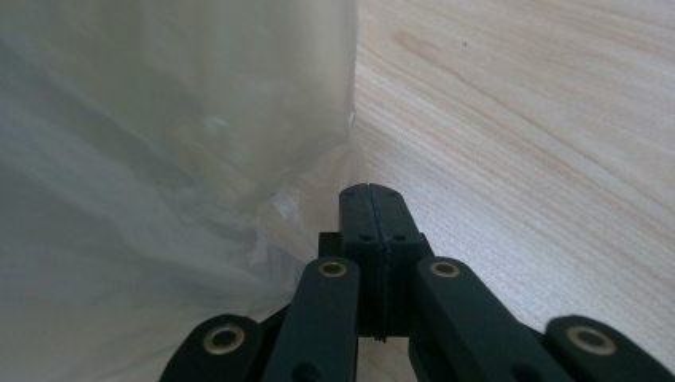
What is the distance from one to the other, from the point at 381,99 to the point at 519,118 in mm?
54

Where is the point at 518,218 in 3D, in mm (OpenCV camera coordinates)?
(65, 10, 122)

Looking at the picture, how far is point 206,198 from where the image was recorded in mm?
137

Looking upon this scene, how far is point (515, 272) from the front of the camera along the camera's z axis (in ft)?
0.386

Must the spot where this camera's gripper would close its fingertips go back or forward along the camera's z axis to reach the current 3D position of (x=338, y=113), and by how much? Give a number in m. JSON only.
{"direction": "forward", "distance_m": 0.027}

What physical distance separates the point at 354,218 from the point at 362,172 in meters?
0.045

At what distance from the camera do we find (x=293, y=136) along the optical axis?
0.140 metres

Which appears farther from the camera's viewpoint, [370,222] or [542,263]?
[542,263]

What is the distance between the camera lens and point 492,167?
0.129 meters

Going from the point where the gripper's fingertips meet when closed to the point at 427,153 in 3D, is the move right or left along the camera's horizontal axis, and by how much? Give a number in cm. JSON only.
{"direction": "right", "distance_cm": 2.7}

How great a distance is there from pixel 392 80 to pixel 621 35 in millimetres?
90

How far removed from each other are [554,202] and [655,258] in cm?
3.3

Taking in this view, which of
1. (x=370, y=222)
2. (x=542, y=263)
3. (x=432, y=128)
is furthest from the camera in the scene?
(x=432, y=128)

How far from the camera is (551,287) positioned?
115 mm

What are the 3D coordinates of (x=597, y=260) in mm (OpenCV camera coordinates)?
(87, 23, 115)

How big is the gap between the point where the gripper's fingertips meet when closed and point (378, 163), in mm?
31

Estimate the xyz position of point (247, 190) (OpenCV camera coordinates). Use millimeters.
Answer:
(-35, 0, 135)

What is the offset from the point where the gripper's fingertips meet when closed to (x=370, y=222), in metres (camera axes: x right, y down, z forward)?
(0.000, 0.001, -0.024)

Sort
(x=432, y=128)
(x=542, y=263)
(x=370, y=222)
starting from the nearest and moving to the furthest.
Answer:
(x=370, y=222) → (x=542, y=263) → (x=432, y=128)

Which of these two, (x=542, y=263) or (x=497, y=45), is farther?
(x=497, y=45)

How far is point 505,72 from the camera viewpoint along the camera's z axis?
0.139 metres

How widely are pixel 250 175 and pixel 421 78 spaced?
0.081 meters

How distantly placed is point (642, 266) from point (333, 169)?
4.22 inches

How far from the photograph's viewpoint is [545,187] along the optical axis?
0.406 ft

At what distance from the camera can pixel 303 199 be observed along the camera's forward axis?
127 millimetres

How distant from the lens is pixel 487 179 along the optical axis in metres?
0.128
